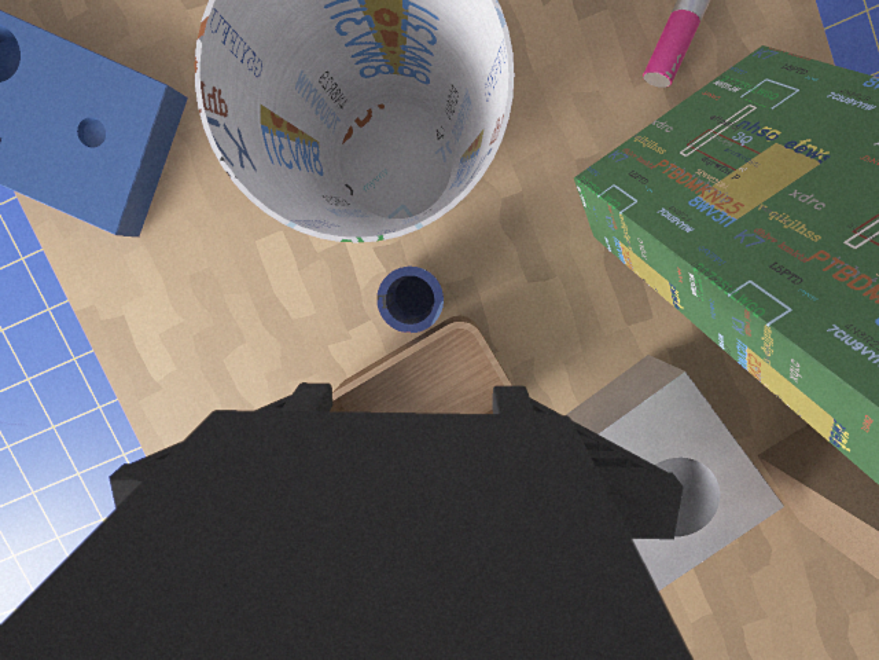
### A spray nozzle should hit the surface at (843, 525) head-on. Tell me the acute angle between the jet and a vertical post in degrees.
90

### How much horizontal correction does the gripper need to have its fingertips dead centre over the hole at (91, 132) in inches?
8

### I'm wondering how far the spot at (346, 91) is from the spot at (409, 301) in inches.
4

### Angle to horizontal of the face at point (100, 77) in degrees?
0

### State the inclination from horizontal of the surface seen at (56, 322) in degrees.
0

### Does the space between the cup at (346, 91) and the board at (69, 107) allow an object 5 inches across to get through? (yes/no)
no

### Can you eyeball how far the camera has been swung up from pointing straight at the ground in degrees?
7

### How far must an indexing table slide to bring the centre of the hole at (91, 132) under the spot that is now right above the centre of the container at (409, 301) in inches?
7

